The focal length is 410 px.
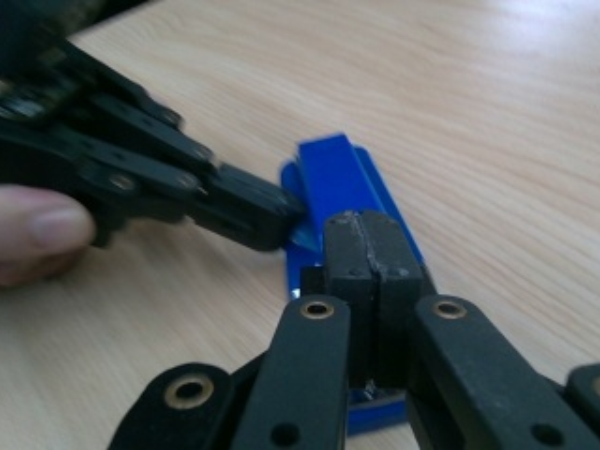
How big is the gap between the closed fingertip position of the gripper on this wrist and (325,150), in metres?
0.069

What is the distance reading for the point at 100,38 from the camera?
0.404 m

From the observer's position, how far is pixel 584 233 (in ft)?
0.542

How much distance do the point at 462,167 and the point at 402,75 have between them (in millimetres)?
98

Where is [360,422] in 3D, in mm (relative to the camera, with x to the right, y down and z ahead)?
(17, 54, 109)

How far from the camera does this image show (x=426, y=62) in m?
0.275

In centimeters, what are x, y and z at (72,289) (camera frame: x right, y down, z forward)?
(-10.8, 3.1, 20.0)

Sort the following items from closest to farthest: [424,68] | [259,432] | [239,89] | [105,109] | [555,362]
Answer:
[259,432], [555,362], [105,109], [424,68], [239,89]

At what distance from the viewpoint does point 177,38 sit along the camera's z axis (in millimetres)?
374

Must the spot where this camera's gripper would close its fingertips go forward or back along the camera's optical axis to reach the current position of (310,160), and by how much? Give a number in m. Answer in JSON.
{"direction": "forward", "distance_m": 0.055}

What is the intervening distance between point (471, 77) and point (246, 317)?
0.206 meters

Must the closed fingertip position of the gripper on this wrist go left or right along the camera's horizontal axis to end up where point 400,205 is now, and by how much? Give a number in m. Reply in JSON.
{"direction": "right", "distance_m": 0.033}

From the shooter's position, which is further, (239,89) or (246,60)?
(246,60)

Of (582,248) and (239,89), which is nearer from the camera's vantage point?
(582,248)

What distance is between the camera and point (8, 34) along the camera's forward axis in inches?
4.48

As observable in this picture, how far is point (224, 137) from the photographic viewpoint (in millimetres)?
258

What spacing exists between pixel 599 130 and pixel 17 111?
0.835 ft

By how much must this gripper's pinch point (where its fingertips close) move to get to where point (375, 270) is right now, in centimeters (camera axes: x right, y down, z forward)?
(-0.1, 0.2, -3.3)

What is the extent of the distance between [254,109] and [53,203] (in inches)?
6.47

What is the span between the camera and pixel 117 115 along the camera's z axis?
15.7 centimetres

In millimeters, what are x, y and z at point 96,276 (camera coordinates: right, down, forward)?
(-98, 25, 203)

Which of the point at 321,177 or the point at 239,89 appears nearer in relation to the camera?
the point at 321,177

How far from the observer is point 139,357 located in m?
0.169

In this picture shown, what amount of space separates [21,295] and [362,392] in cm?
18.0

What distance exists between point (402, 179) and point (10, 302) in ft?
0.656

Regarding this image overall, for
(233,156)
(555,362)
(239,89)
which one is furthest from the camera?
(239,89)

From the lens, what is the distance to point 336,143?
0.564 ft
